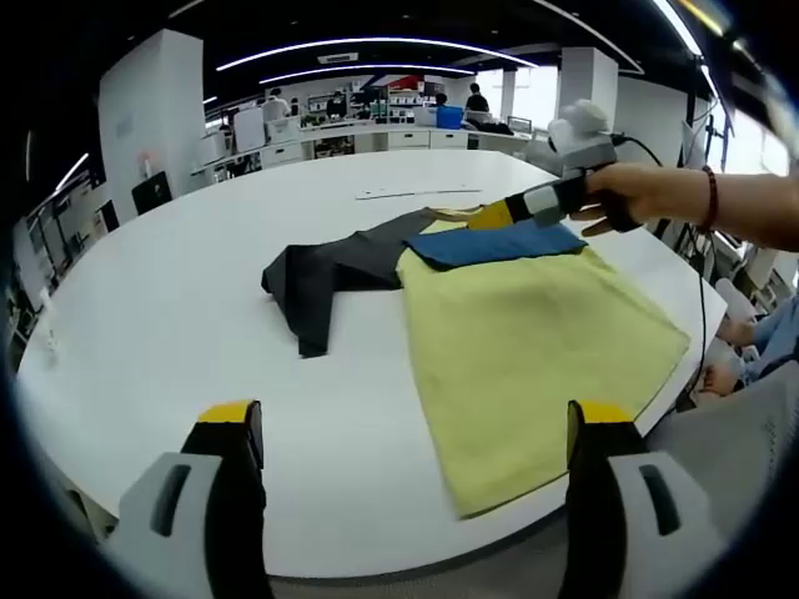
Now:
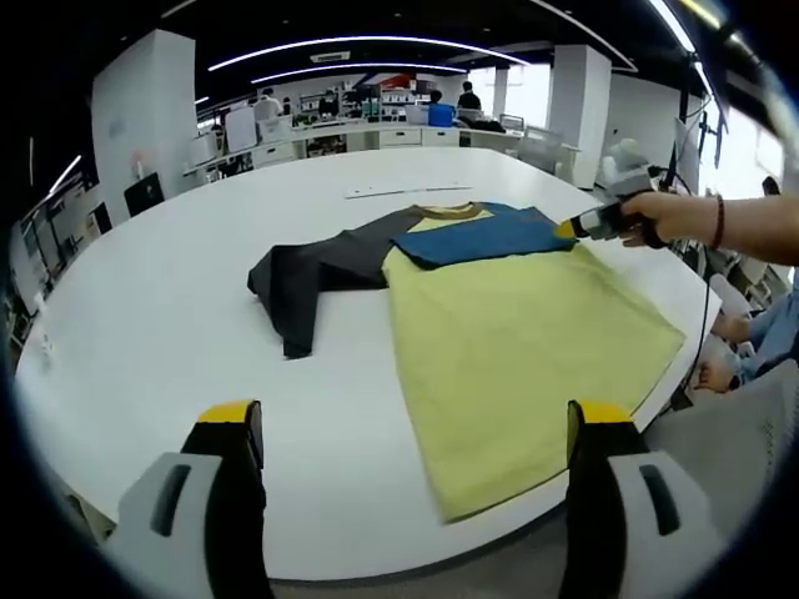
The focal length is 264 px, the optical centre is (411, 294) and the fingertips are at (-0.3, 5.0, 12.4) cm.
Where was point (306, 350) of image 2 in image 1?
[321, 349]
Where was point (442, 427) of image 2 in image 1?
[456, 426]
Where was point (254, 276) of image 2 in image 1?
[268, 275]
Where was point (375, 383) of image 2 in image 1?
[390, 383]
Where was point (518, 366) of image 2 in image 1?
[528, 367]
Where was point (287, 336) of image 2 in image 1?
[303, 335]
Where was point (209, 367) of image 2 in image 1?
[220, 366]
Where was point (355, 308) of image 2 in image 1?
[370, 309]
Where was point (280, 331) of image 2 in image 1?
[295, 330]
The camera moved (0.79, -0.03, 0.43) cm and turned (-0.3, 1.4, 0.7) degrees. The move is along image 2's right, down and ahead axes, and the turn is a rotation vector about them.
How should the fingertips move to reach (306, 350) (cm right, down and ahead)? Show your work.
In image 1: (321, 349)
Lens distortion: small
Corrected for the turn = (321, 349) rotated by (0.3, -1.4, -0.7) degrees = (315, 349)
Parallax in x = 315 - 306 = 9 px, too small to triangulate
Depth ≈ 22.1 cm
Right of the camera ≈ -9.5 cm
Down from the camera ≈ 5.1 cm
Offset = (right, down, depth) - fingertips = (-9.5, 5.1, 22.1) - (-0.3, 5.0, 12.4) = (-9.2, 0.1, 9.7) cm
Between the fingers? no
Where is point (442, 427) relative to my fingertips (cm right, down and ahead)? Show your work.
In image 1: (456, 426)
Lens distortion: small
Corrected for the turn = (456, 426) rotated by (0.3, -1.4, -0.7) degrees = (451, 423)
Parallax in x = 451 - 442 = 9 px, too small to triangulate
Depth ≈ 16.9 cm
Right of the camera ≈ 2.2 cm
Down from the camera ≈ 9.4 cm
Offset = (right, down, depth) - fingertips = (2.2, 9.4, 16.9) - (-0.3, 5.0, 12.4) = (2.5, 4.4, 4.5) cm
Between the fingers? no
